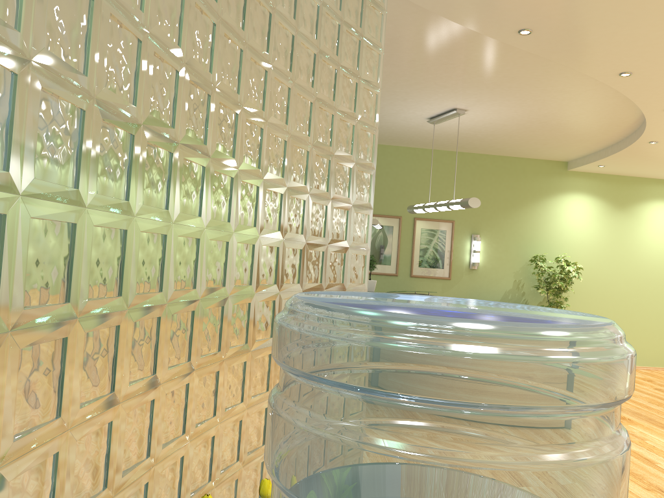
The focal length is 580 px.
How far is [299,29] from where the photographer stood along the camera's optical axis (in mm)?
2210

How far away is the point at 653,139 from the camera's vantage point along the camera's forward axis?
289 inches

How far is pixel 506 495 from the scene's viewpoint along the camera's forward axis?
363 millimetres

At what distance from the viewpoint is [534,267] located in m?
9.43

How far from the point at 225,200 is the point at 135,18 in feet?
2.17

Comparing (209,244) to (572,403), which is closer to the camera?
(572,403)

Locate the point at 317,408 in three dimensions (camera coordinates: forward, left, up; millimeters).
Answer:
(420, 11, -117)

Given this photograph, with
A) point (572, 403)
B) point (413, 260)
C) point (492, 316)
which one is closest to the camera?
point (572, 403)

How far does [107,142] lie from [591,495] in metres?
1.02

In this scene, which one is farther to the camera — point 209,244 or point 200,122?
point 209,244

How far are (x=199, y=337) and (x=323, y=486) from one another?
1288 mm

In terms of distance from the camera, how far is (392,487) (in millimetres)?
372

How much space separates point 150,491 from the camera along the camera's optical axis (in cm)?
140

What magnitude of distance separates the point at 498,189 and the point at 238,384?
8586mm

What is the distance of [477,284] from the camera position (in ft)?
31.9

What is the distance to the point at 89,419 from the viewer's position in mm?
1104

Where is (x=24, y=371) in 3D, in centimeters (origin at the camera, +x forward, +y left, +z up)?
(89, 48, -19)

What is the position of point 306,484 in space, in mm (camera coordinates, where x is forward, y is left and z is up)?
(411, 18, -168)

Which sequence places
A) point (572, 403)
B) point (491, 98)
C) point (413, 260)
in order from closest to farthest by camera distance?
1. point (572, 403)
2. point (491, 98)
3. point (413, 260)

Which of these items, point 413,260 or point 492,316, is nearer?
point 492,316

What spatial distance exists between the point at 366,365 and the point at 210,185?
4.36 ft

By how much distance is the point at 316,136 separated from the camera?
239cm

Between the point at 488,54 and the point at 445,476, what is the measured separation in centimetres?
541
